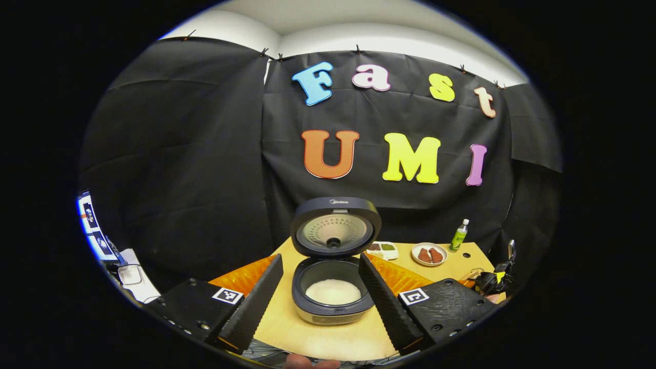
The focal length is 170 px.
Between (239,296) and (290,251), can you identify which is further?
(290,251)

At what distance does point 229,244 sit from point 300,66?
1.33 meters

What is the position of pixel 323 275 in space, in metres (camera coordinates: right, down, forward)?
(-0.011, 0.317, 0.445)

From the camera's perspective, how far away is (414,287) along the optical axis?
0.246 ft

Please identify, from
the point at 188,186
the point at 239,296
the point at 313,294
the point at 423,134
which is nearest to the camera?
the point at 239,296

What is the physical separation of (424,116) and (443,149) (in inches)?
9.17

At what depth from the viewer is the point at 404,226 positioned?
856 millimetres

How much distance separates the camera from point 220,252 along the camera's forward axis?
69.8 centimetres

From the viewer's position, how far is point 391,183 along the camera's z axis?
0.84m

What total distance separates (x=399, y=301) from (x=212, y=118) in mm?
932

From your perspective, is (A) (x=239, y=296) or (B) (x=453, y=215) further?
(B) (x=453, y=215)

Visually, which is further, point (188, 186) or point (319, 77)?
point (319, 77)

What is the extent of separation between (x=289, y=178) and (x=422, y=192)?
767mm

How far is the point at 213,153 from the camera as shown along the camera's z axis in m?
0.65

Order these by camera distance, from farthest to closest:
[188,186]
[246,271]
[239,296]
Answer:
[188,186], [246,271], [239,296]

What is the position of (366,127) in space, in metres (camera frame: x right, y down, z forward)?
(0.211, -0.366, 0.816)

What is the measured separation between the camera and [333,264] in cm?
43.7

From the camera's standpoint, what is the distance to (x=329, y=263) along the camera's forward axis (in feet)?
1.43

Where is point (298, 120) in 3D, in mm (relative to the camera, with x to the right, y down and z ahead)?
(-171, -453, 887)

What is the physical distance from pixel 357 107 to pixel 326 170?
1.453 feet

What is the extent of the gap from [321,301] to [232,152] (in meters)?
0.84

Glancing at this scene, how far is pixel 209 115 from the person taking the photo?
0.57 m

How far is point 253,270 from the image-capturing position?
0.343 feet
